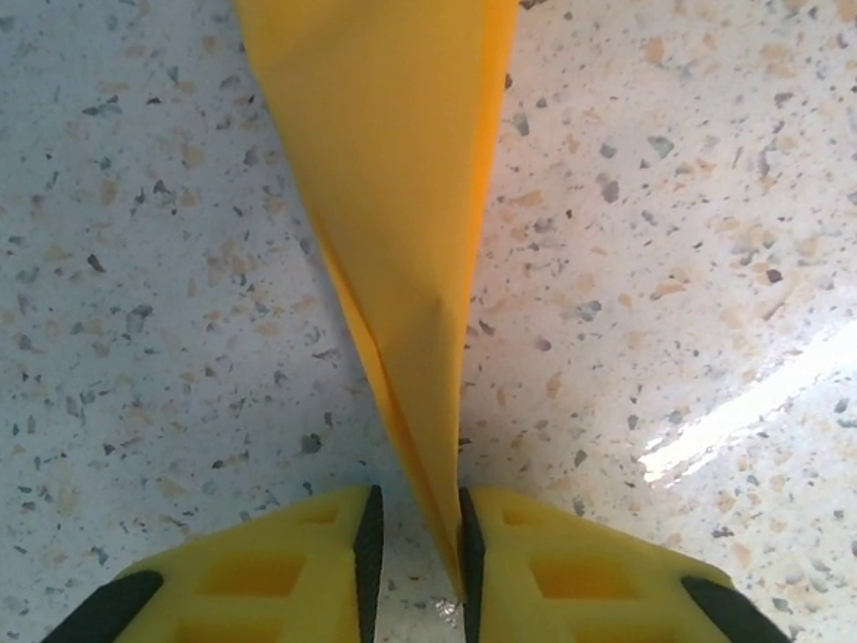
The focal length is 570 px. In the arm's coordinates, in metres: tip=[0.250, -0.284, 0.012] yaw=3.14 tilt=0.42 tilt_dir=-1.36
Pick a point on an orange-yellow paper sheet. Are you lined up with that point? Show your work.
Orange-yellow paper sheet: at (380, 50)
Where the gripper would land: (419, 514)
Offset right in the picture ≈ -0.005 m
Offset up in the picture ≈ 0.073 m
Picture right, in the arm's axes = (cos(yaw), sin(yaw)) = (cos(3.14), sin(3.14)) = (-1.000, 0.002)
Picture up, in the arm's axes = (-sin(yaw), cos(yaw)) = (-0.002, -1.000)
Move = offset right · picture right + offset up · picture up = -0.005 · (-1.000, 0.002) + 0.073 · (-0.002, -1.000) = (0.005, -0.073) m
Goal = tip + move = (0.250, -0.284) + (0.005, -0.073) = (0.255, -0.357) m
Length of the move = √(0.005² + (-0.073)²) = 0.073 m
Lined up (within 0.02 m)? 0.073 ≥ 0.02, so no
